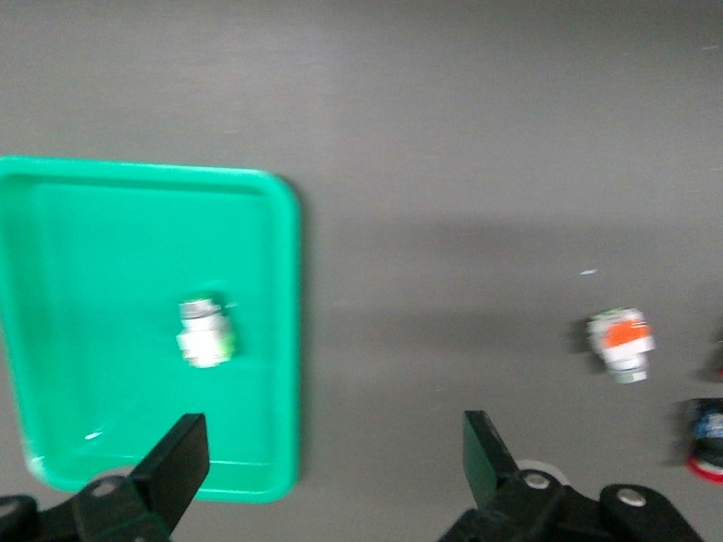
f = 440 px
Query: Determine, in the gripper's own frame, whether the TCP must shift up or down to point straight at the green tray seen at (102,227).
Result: up
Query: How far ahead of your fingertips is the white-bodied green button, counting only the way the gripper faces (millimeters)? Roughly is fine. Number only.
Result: 218
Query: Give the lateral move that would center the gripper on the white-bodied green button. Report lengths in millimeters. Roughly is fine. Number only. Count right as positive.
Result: -128
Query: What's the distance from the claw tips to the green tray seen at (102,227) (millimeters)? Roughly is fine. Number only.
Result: 335
